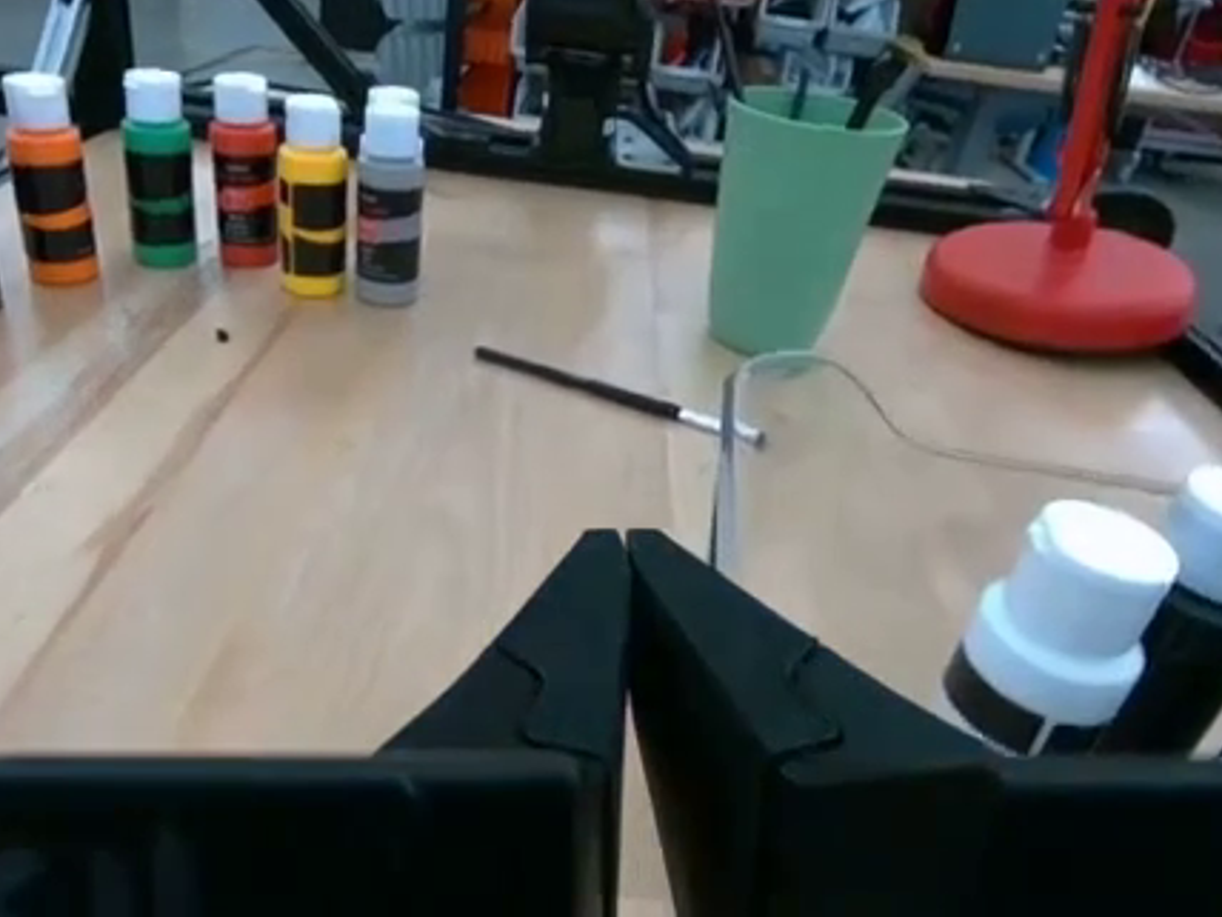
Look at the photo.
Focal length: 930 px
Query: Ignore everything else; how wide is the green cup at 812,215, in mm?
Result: Best guess: 70 mm.
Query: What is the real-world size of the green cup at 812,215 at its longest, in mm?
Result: Best guess, 134 mm.
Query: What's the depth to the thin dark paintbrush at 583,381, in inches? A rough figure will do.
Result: It's roughly 17 in from the lens.
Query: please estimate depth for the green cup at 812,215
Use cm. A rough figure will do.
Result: 44 cm, roughly.
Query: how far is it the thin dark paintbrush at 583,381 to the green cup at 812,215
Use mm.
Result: It's about 134 mm.
